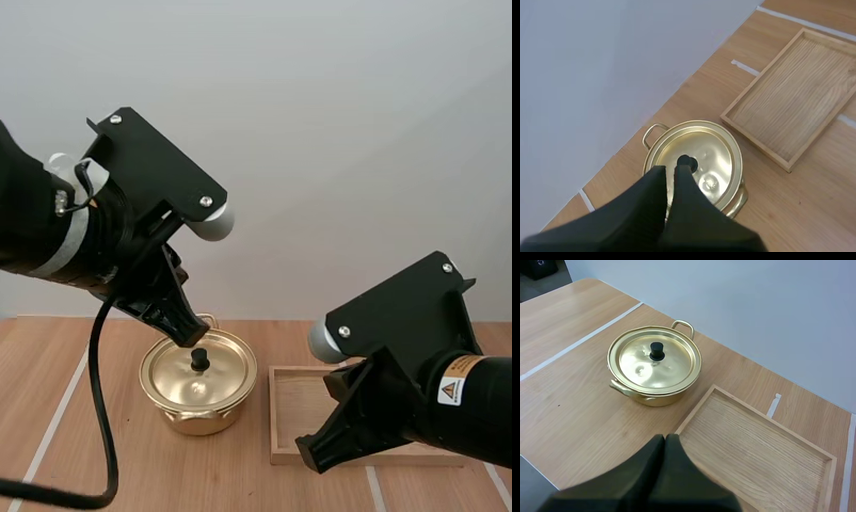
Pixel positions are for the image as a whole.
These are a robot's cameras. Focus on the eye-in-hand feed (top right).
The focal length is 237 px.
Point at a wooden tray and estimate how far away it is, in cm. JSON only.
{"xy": [804, 92], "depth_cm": 43.6}
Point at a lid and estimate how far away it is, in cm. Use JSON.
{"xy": [707, 155], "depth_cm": 37.3}
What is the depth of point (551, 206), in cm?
49.2
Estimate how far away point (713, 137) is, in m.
0.39
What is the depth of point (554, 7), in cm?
30.9
